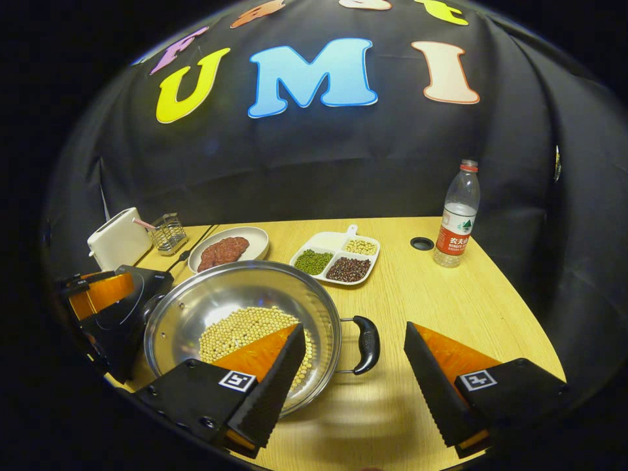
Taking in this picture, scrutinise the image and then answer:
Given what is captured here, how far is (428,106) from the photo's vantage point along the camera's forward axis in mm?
407

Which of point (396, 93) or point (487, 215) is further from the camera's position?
point (487, 215)

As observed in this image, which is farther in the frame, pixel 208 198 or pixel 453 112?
pixel 208 198

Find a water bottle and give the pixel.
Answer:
(457,215)

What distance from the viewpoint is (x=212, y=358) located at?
219mm

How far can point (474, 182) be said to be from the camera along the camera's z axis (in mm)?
272

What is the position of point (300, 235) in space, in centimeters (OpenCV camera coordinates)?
(-3.5, -0.1, 54.8)

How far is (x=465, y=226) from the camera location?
0.30m

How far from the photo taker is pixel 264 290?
0.32 meters

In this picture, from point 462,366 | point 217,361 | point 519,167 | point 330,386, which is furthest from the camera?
point 519,167

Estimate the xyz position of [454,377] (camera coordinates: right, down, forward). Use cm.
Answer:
(6.0, 7.6, 5.9)

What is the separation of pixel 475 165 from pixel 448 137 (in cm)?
26.1

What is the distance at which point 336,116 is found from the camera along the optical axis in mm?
480

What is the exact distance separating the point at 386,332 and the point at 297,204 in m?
0.48

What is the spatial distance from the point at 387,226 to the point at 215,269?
0.43m

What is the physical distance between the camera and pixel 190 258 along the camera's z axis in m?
0.44

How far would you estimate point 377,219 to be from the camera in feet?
1.92

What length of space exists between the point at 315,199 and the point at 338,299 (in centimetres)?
36.9
